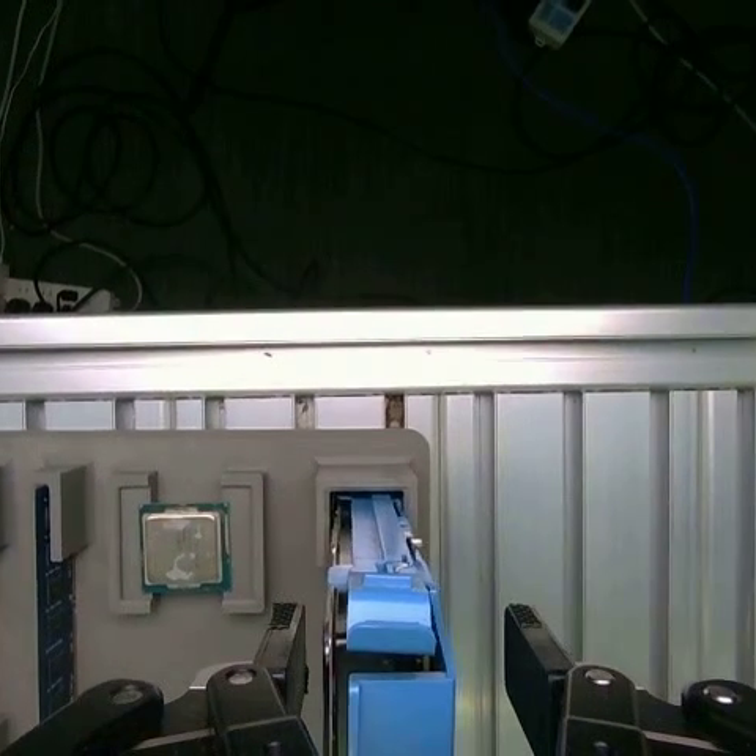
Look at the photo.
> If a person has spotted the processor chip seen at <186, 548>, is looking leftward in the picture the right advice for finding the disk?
no
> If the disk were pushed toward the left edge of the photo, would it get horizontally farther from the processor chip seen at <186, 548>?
no
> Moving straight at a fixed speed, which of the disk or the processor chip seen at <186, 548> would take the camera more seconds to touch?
the processor chip
